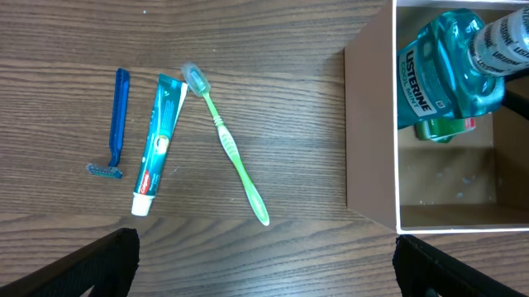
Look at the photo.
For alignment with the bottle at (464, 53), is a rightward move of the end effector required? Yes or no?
yes

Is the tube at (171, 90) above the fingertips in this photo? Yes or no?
yes

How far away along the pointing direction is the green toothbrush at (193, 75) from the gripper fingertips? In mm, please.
~206 mm

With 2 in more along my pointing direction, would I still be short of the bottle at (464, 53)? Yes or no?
yes

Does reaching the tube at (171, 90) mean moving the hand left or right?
left

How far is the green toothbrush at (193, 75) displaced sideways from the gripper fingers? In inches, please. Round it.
left: 3 in

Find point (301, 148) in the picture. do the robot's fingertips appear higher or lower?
lower

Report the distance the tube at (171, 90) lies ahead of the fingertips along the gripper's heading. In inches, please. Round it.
~8 in

